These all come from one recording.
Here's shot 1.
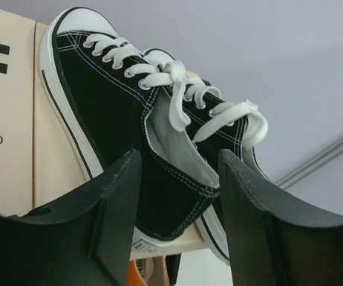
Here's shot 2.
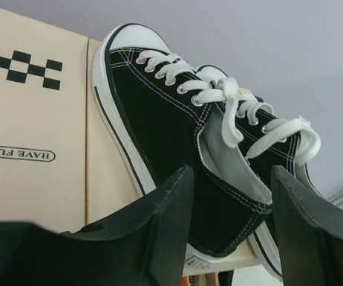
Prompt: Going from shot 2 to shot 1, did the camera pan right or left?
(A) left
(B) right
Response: B

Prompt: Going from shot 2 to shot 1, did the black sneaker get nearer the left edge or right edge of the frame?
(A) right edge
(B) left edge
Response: B

